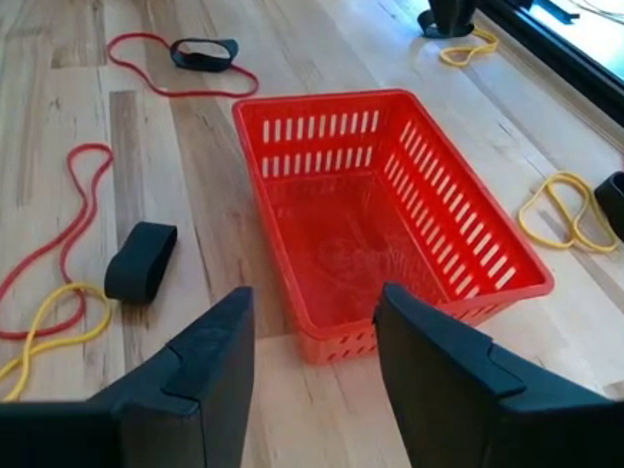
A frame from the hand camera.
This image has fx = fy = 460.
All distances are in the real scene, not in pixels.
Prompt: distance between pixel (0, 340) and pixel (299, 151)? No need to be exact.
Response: 19 cm

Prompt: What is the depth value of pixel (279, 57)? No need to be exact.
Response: 41 cm

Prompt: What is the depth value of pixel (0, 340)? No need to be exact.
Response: 21 cm

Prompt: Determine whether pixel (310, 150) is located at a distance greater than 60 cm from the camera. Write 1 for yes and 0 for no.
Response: 0

